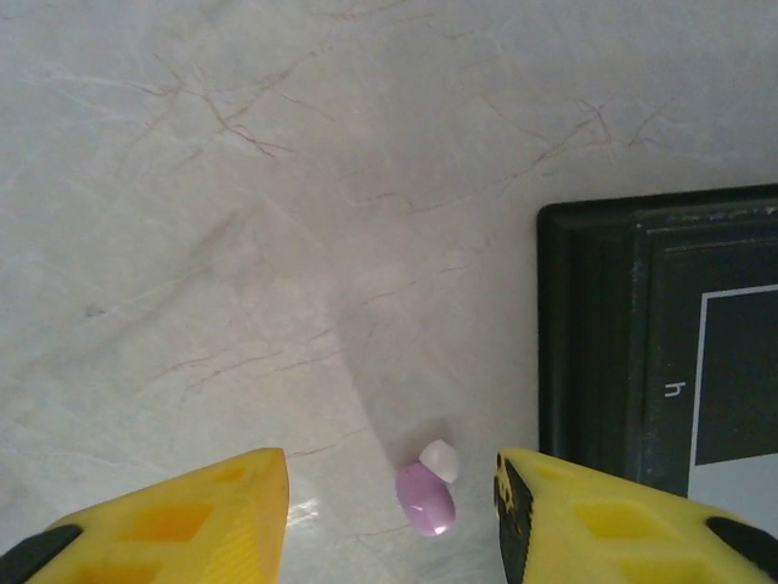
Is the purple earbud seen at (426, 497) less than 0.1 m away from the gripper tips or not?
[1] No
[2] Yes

[2]

